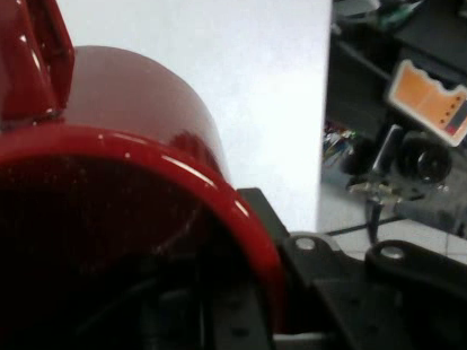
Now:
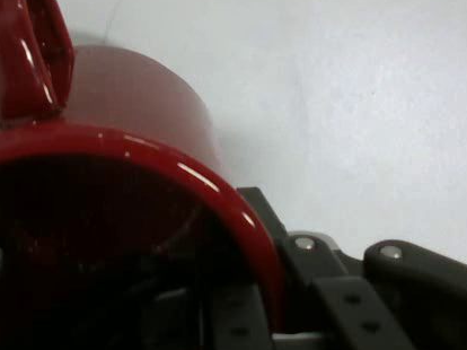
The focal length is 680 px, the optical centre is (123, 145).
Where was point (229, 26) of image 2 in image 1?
out of view
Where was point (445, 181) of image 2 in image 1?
[269, 48]
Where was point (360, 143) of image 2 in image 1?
[207, 28]
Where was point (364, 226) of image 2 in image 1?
[220, 87]
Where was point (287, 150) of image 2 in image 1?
[158, 39]
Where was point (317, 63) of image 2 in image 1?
out of view
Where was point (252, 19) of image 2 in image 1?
out of view
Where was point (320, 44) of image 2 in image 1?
out of view
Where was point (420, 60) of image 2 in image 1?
out of view
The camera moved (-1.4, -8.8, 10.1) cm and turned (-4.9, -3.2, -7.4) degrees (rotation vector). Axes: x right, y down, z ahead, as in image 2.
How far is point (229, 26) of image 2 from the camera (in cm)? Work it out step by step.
Same point in image 1: out of view, so can't triangulate
Depth by eye ≈ 25.5 cm
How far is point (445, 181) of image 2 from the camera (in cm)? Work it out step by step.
Same point in image 1: (269, 48)
Lens distortion: too large to triangulate
Depth by eye ≈ 26.8 cm
